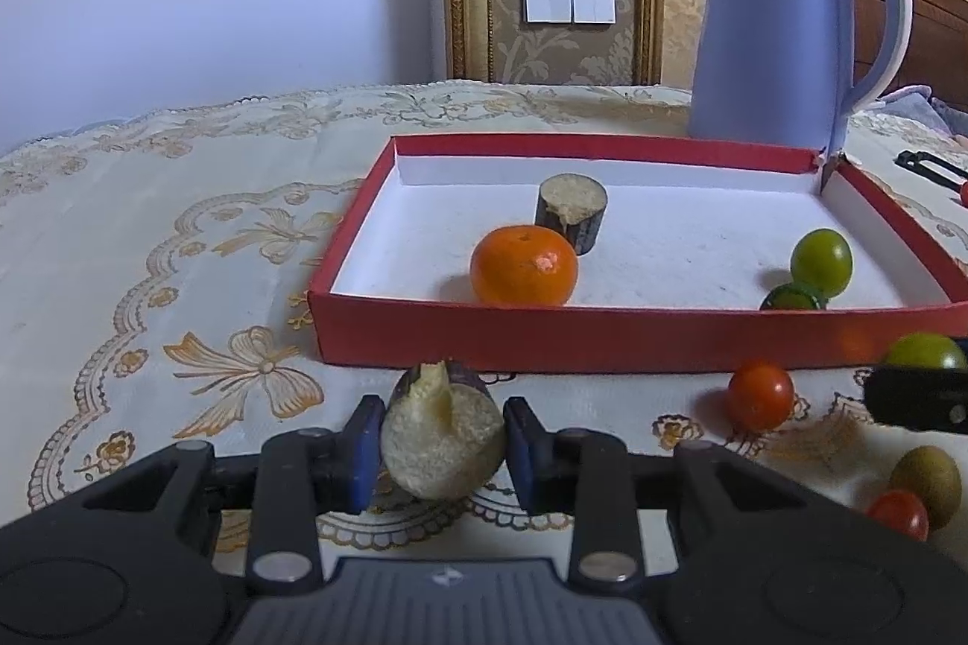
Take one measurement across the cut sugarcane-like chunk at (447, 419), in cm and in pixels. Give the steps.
True size ≈ 3.5 cm
Edges: (431, 501), (458, 366)
Apparent size = √((458 − 431)² + (501 − 366)²) = 138 px
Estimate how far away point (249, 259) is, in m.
0.290
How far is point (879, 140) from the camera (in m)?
0.512
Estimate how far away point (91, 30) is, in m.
0.737
